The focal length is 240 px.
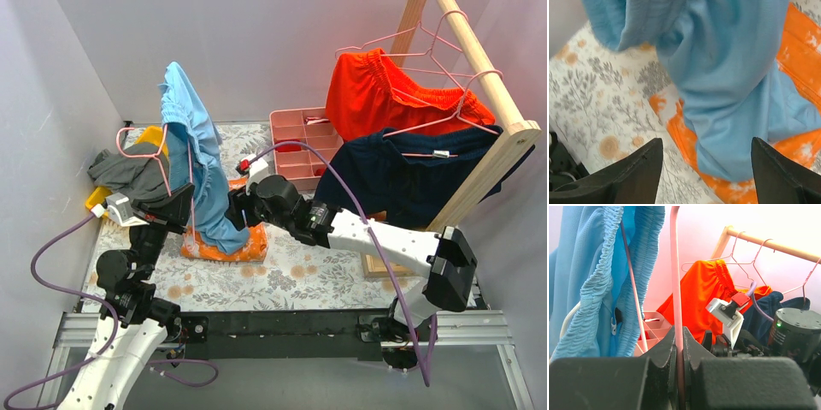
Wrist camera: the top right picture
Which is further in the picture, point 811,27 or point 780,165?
point 811,27

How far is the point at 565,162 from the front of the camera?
44.7cm

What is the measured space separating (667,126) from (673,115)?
20 millimetres

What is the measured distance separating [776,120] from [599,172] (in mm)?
227

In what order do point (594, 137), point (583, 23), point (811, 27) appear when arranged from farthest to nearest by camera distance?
point (583, 23) > point (594, 137) > point (811, 27)

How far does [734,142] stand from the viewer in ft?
0.959

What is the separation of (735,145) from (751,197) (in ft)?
0.228

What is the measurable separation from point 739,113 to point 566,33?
1.568 feet

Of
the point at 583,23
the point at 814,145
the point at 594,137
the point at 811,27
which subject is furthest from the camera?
the point at 583,23

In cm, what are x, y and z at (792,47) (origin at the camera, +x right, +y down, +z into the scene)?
(15.6, -8.0, 34.0)

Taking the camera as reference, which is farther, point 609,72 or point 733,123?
point 609,72

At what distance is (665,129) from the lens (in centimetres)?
40.8

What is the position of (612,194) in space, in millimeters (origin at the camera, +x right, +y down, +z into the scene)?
(-22, 28, 74)

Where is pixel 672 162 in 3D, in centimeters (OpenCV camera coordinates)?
(-2.0, 9.7, 38.5)

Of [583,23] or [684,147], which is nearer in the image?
[684,147]

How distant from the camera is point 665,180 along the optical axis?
38.0cm

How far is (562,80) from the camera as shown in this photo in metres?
0.521

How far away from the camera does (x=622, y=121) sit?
441 mm

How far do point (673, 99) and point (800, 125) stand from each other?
188mm

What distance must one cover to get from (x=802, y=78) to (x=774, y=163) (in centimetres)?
26.2

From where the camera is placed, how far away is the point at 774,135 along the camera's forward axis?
11.11 inches

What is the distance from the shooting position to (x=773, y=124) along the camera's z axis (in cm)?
27.3

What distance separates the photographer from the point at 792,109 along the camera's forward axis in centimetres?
28.6
